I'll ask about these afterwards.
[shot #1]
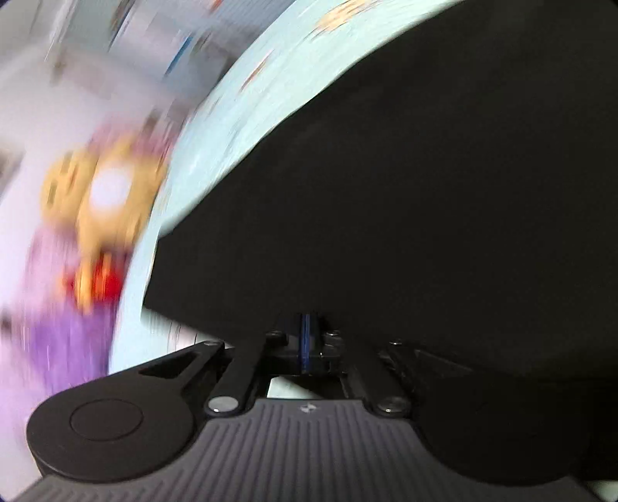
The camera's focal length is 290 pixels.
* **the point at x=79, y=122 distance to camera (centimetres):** 122.0
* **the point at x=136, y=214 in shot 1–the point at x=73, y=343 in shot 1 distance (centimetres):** 54.7
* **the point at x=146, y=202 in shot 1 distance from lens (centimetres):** 96.9
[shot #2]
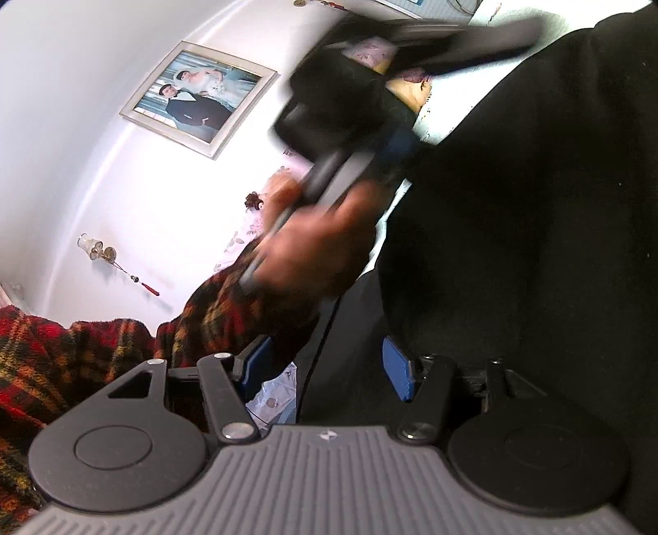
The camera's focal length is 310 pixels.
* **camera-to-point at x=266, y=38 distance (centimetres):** 165.5
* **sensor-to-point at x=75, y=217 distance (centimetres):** 143.9
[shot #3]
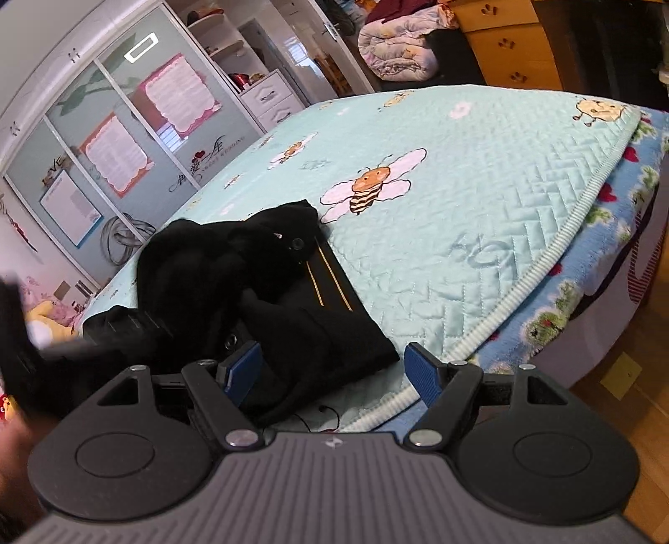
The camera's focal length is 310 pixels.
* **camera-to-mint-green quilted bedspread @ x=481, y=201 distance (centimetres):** 27.8
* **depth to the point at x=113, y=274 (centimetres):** 220.5
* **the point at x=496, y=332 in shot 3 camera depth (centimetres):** 19.6
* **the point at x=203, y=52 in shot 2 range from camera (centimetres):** 159.4
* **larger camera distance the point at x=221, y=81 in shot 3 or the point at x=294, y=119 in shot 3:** point at x=221, y=81 in shot 3
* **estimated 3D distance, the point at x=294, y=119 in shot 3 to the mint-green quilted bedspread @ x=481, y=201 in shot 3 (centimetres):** 131.9
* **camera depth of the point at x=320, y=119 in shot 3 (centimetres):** 101.1
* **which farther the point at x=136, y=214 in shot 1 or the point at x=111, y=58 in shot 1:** point at x=111, y=58 in shot 1
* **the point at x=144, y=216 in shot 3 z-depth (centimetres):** 215.1
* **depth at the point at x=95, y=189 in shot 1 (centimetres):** 88.4
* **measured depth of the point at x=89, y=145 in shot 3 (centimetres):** 171.5
